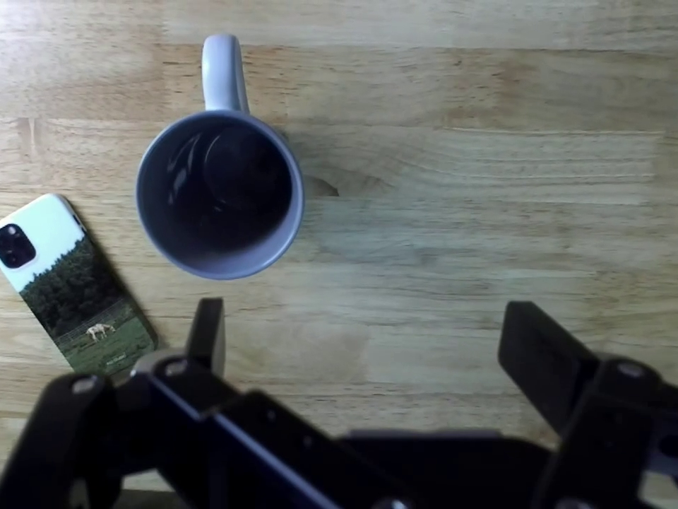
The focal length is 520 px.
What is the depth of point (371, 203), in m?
0.380
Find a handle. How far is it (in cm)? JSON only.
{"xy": [223, 75], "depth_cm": 25.8}
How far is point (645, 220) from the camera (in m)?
0.373
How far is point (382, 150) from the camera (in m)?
0.368
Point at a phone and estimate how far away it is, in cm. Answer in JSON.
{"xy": [73, 289], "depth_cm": 40.3}
